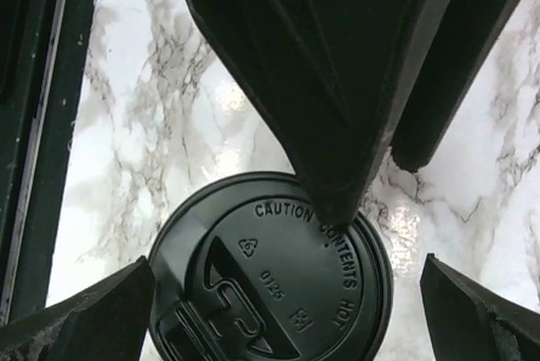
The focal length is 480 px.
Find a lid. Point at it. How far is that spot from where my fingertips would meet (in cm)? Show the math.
Where the fingertips would meet: at (284, 276), depth ≈ 14.9 cm
Lid: at (272, 302), depth ≈ 16.5 cm
Forward = object depth - fingertip depth = 16.5 - 14.9 = 1.6 cm
Right of the fingertips ≈ -0.5 cm
Down from the fingertips ≈ 1.1 cm
Total distance = sqrt(forward^2 + right^2 + down^2) = sqrt(1.6^2 + (-0.5)^2 + 1.1^2) = 2.0 cm
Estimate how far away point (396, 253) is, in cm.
27.9
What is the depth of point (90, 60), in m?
0.317
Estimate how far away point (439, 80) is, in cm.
16.0
